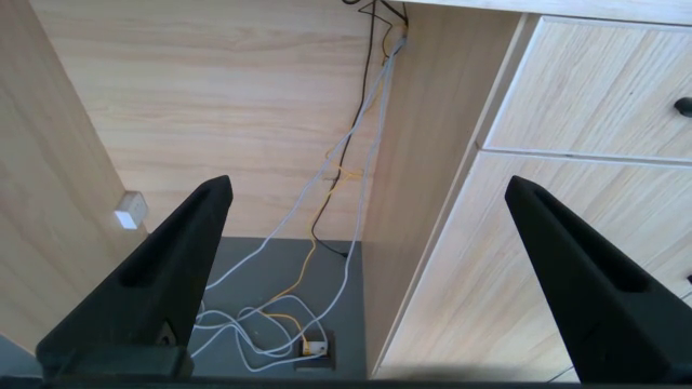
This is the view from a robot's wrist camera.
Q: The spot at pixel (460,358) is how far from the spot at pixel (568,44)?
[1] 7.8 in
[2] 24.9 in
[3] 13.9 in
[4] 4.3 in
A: 2
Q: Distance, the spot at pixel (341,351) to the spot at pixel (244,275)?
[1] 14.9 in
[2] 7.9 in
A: 1
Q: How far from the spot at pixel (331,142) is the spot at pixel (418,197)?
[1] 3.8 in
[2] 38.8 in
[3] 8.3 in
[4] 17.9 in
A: 4
